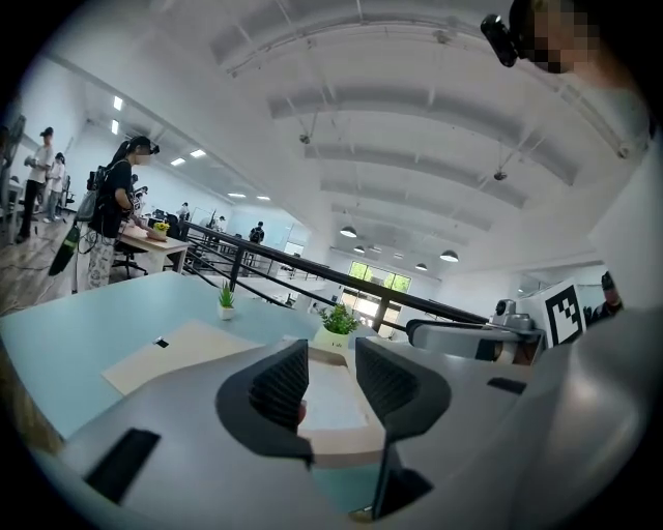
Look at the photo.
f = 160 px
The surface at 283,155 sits 3166 millimeters from the camera.
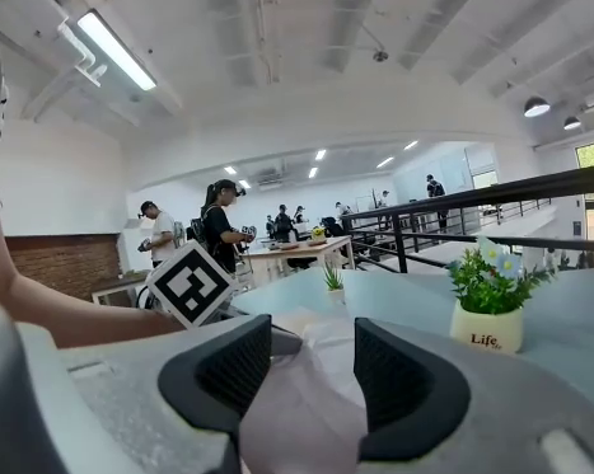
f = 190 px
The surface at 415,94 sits 2744 millimeters from the camera.
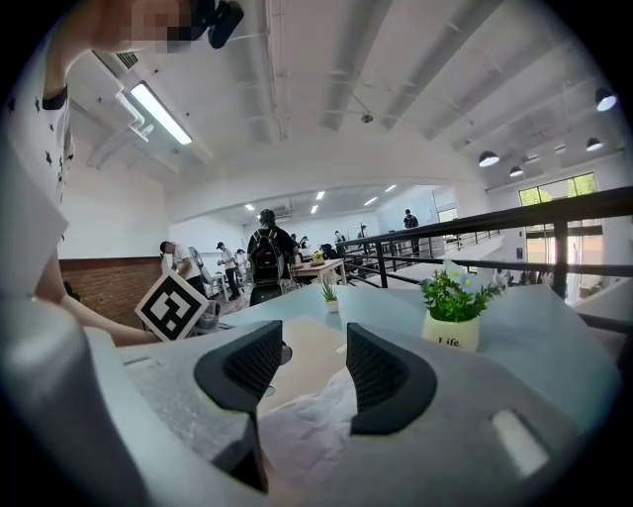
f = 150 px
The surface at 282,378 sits 255 millimeters from the camera.
